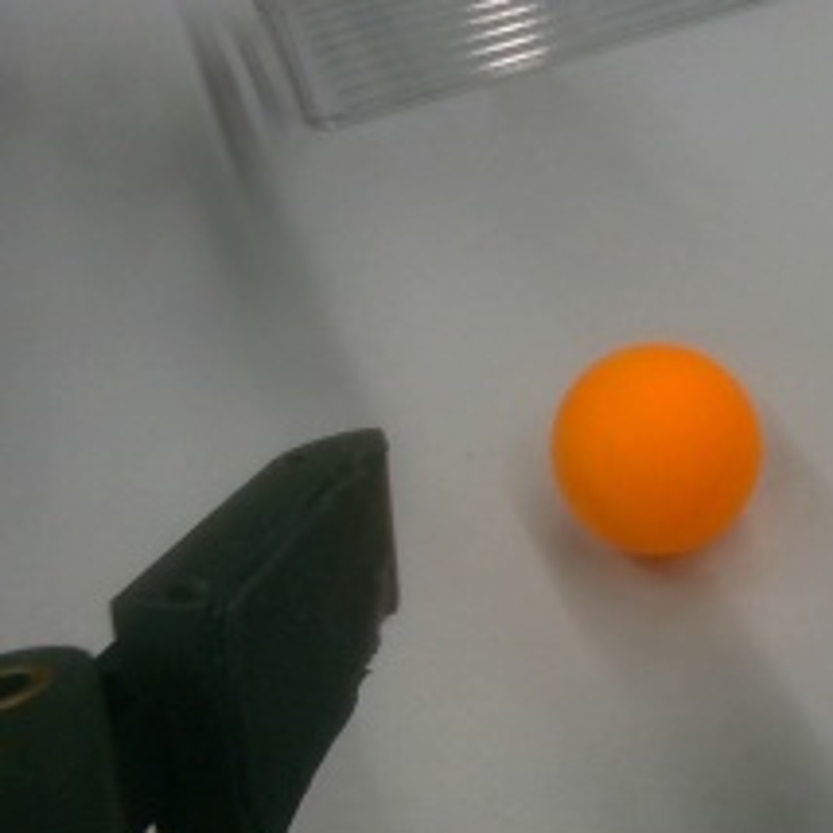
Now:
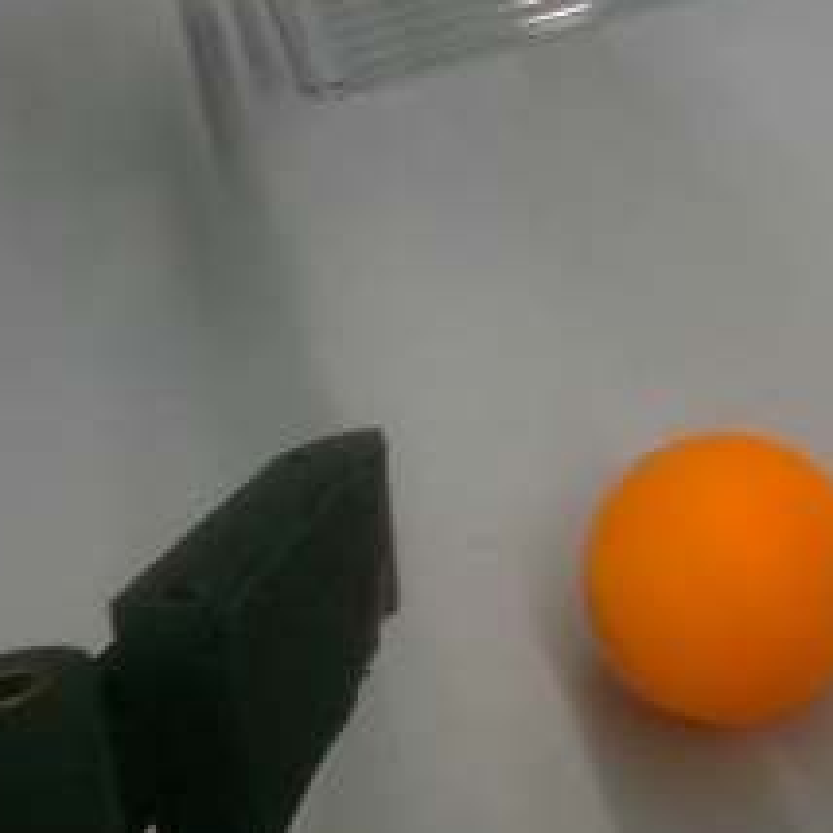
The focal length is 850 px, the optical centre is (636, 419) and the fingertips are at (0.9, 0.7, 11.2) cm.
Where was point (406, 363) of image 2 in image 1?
[416, 354]
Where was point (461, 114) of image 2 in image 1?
[442, 139]
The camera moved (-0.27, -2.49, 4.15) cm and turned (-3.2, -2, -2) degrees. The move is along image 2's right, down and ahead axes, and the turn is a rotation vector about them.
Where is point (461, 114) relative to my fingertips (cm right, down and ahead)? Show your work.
In image 1: (442, 139)
Lens distortion: small
Without the rotation = (442, 139) rotated by (3.2, 2, 2) degrees = (480, 81)
Shift in y = 81 - 114 = -33 px
Pixels from centre = 81 - 419 = -338 px
Depth = (focal length · move down - pixels from centre · move ahead) / shift = (850 · (-2.49) - (-338) · 4.15) / (-33) = (-2116.5 - (-1402.7)) / (-33) = -713.8 / (-33) = 21.6 cm
Right of the camera = (x - centre x) · depth / focal length = (461 - 636) · 21.6 / 850 = -4.4 cm
Down from the camera = (y - centre y) · depth / focal length = (114 - 419) · 21.6 / 850 = -7.8 cm
Offset = (right, down, depth) - fingertips = (-4.4, -7.8, 21.6) - (0.9, 0.7, 11.2) = (-5.3, -8.5, 10.4) cm
Would the fingertips close on that exact spot? no
